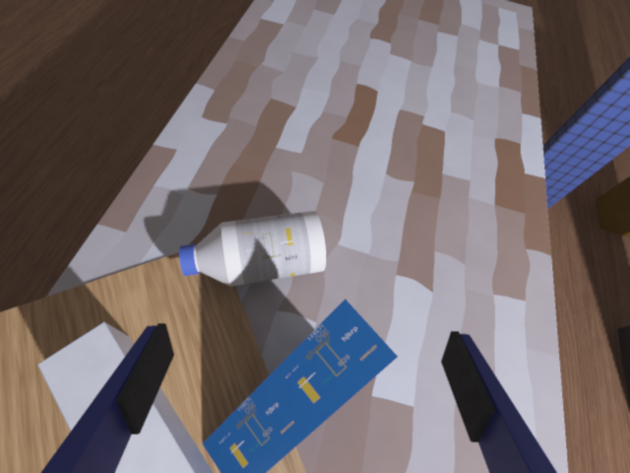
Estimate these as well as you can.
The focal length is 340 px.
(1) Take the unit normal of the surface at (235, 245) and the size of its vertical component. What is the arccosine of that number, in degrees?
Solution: 14
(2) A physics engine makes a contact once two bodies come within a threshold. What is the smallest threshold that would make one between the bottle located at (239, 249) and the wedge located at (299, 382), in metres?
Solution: 0.06
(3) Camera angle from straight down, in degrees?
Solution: 29
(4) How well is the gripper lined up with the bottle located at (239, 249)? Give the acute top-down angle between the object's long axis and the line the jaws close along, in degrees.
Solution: 14
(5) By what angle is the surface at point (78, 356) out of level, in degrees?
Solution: 0
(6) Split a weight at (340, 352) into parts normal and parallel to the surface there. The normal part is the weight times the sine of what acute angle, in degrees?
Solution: 48
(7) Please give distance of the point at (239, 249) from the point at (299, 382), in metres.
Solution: 0.13
